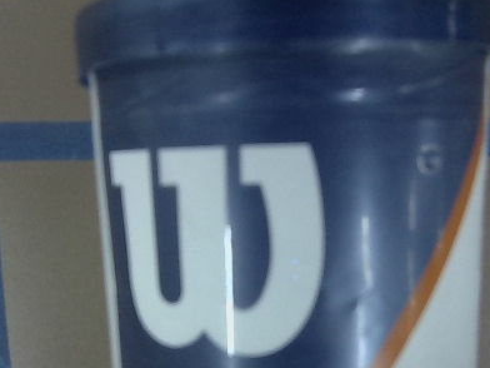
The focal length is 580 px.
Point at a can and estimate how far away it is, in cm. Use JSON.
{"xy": [291, 117], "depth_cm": 7.9}
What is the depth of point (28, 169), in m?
0.15
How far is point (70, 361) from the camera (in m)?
0.16
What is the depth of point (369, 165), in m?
0.08
